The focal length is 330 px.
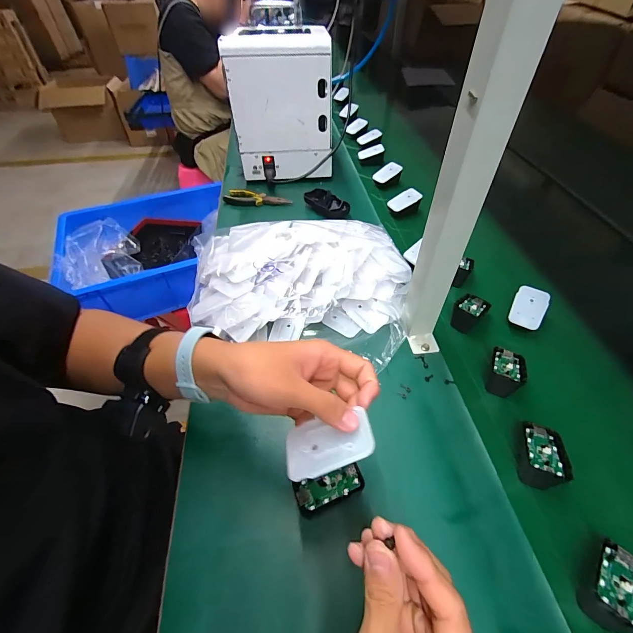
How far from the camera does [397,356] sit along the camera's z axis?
459 mm

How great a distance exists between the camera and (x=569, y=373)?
0.496m

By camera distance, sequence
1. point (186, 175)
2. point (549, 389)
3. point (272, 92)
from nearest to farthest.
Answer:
point (549, 389) < point (272, 92) < point (186, 175)

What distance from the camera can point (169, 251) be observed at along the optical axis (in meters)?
1.034

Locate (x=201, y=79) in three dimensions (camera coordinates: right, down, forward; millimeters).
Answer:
(-408, -848, 1192)

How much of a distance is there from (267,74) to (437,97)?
48.79 inches

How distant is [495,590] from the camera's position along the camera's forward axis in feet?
0.938

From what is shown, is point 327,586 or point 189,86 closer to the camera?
point 327,586

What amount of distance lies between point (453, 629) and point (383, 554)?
0.046 meters

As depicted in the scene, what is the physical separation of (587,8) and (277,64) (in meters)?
1.608

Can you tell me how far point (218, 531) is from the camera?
1.139 ft

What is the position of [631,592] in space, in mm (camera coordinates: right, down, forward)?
(273, 239, 272)

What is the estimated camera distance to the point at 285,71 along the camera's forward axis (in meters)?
0.657

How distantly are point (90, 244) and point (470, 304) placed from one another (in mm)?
962

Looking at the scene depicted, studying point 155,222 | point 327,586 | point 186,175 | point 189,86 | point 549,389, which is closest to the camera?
point 327,586

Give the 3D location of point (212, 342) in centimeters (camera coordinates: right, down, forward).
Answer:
(-9.3, 2.3, 29.7)

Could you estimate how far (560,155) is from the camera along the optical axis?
103.9 centimetres

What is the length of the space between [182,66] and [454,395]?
1.436 m

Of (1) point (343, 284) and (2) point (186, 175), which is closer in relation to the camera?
(1) point (343, 284)

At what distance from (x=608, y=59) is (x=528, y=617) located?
1.823 m

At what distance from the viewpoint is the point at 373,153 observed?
898mm

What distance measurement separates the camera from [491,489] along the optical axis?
346mm

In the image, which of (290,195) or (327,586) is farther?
(290,195)
